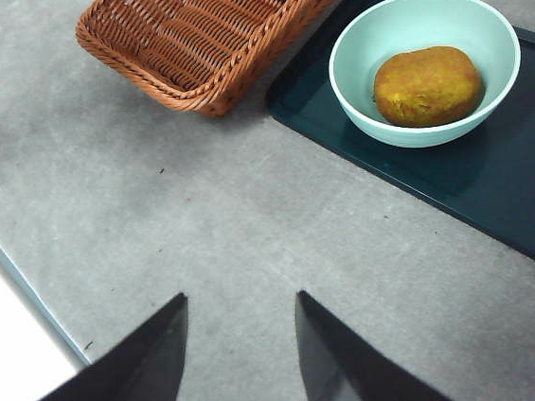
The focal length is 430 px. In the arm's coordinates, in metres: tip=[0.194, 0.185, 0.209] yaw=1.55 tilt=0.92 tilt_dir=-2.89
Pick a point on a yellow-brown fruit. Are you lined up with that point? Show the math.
Yellow-brown fruit: pixel (427, 85)
Going straight down, the gripper lands at: (333, 382)
Gap right in the image: about 0.088 m
Gap up in the image: about 0.179 m
Image right, in the arm's axes = (cos(yaw), sin(yaw)) = (cos(1.55), sin(1.55)) = (0.021, 1.000)
Image up, in the arm's axes = (-sin(yaw), cos(yaw)) = (-1.000, 0.021)
Move = gap right * image right + gap up * image up = 0.088 * (0.021, 1.000) + 0.179 * (-1.000, 0.021) = (-0.177, 0.092) m
Goal = tip + move = (0.194, 0.185) + (-0.177, 0.092) = (0.017, 0.277) m
Distance to move = sqrt((-0.177)^2 + 0.092^2) = 0.199 m
Lined up (within 0.02 m)? 0.199 >= 0.02, so no
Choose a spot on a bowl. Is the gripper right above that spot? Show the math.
Bowl: pixel (357, 91)
Going straight down, the gripper lands at: (333, 382)
Gap right in the image: about 0.043 m
Gap up in the image: about 0.205 m
Image right, in the arm's axes = (cos(yaw), sin(yaw)) = (cos(1.55), sin(1.55)) = (0.021, 1.000)
Image up, in the arm's axes = (-sin(yaw), cos(yaw)) = (-1.000, 0.021)
Move = gap right * image right + gap up * image up = 0.043 * (0.021, 1.000) + 0.205 * (-1.000, 0.021) = (-0.204, 0.047) m
Goal = tip + move = (0.194, 0.185) + (-0.204, 0.047) = (-0.010, 0.232) m
Distance to move = sqrt((-0.204)^2 + 0.047^2) = 0.209 m
Lined up (within 0.02 m)? 0.209 >= 0.02, so no
